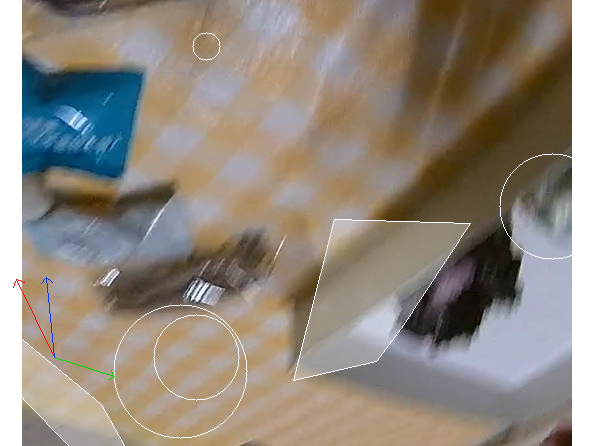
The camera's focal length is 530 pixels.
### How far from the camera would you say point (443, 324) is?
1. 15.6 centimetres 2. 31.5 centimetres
2

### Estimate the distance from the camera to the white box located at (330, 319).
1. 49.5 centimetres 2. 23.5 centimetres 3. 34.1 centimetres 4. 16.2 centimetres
3

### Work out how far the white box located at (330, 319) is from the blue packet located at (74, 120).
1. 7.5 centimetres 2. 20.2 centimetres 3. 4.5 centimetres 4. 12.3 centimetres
2

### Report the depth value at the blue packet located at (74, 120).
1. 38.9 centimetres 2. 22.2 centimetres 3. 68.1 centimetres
2

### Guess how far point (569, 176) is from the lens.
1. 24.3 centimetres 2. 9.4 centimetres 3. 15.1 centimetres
1

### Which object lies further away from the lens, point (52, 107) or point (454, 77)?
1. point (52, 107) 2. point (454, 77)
2

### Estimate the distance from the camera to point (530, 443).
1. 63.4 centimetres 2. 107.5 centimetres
1

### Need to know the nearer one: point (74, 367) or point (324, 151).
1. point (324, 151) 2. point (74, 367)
1

